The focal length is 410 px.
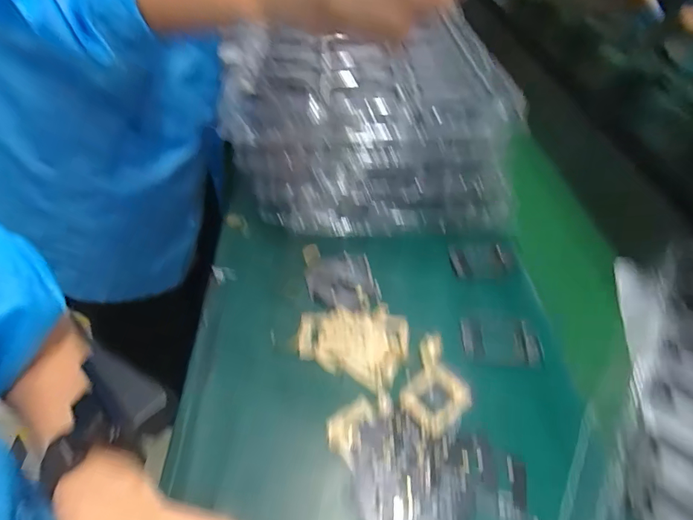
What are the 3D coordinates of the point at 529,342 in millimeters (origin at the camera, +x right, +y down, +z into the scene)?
(179, 80, 406)

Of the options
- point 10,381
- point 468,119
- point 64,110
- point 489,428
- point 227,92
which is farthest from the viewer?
point 227,92

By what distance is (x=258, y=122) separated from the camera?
0.417 meters

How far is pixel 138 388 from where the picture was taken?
27.2cm

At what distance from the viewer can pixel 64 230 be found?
1.789ft

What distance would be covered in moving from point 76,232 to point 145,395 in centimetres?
39.1

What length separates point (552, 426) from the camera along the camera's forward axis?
35.3 centimetres

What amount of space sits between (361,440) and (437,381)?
8.9 centimetres

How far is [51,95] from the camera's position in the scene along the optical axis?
0.444 metres

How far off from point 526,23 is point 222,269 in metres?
1.160

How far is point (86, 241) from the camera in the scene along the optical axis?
22.27 inches

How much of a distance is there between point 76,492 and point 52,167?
15.74 inches

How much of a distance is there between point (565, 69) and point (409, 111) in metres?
1.117

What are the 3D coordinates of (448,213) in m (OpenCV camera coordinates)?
(0.120, -0.055, 0.480)

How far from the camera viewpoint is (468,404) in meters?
0.369

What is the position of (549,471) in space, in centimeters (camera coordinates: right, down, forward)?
(16.1, 16.7, 33.4)

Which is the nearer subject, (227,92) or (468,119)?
(468,119)

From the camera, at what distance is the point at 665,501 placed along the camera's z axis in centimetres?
31.1

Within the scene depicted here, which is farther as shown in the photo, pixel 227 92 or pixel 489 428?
pixel 227 92

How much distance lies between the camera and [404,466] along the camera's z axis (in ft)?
1.062

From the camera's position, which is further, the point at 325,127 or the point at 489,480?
the point at 325,127

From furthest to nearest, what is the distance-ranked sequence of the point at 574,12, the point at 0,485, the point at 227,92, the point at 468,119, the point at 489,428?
the point at 574,12 → the point at 227,92 → the point at 468,119 → the point at 489,428 → the point at 0,485

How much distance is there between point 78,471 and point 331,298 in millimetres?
247
